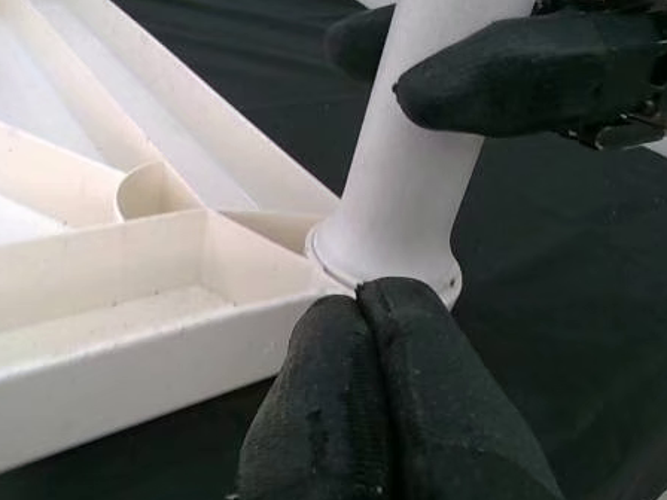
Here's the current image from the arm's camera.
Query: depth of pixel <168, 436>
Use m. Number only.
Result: 0.170
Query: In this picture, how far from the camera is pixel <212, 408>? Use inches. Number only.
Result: 7.1
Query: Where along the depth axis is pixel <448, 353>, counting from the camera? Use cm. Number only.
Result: 7.3
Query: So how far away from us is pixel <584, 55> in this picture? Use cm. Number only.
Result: 14.7
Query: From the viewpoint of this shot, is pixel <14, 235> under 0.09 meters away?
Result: No
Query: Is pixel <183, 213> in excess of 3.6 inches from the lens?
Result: Yes
